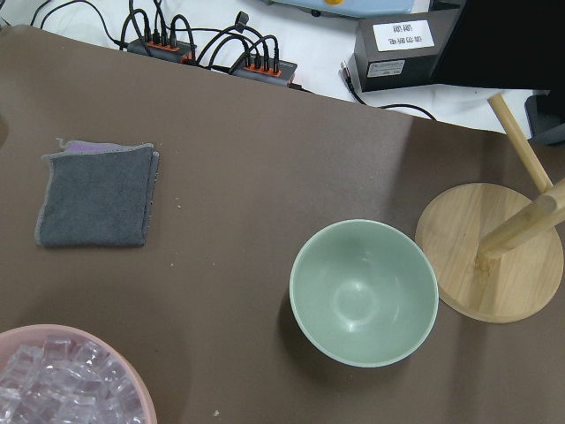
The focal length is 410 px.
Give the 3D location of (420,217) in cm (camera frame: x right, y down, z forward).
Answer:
(15.2, 0.8, 45.2)

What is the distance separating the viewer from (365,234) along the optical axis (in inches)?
15.84

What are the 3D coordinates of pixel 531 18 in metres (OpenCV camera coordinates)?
(0.242, -0.188, 0.396)

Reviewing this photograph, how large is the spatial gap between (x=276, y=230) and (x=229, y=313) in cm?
10.3

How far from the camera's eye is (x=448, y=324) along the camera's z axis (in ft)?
1.348

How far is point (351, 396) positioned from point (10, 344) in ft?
0.997

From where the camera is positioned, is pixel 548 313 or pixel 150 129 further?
pixel 150 129

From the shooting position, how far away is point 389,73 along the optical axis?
0.602 meters

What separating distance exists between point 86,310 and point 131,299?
1.90 inches

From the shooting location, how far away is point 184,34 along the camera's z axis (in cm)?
67.6

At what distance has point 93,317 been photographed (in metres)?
0.429

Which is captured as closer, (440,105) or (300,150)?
(300,150)

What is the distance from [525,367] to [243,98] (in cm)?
42.9

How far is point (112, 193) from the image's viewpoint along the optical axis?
1.540 feet

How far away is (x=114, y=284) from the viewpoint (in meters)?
0.441

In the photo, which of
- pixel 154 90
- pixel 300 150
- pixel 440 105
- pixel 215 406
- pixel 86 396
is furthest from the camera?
pixel 440 105

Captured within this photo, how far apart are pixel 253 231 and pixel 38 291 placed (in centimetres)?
24.2

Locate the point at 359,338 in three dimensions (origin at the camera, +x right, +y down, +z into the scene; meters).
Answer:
(0.073, 0.123, 0.392)

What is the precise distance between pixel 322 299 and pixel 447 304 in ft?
0.422

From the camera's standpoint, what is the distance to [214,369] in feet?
1.329

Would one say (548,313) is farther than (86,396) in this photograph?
Yes

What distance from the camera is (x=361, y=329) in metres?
0.401

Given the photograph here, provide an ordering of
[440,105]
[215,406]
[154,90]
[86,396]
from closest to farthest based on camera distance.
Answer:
[86,396] < [215,406] < [154,90] < [440,105]
